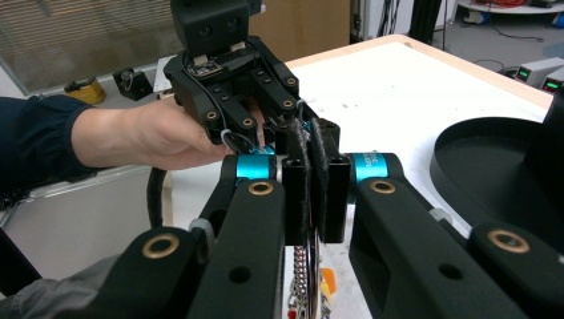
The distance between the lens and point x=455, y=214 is 0.28 m.
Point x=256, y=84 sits 0.19 m from the camera.
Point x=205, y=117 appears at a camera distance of 0.16 m.
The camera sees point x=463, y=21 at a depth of 2.53 m.
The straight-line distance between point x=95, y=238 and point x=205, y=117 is 1.34 m.
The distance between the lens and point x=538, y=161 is 0.30 m.
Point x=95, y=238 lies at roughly 1.22 m from the camera.
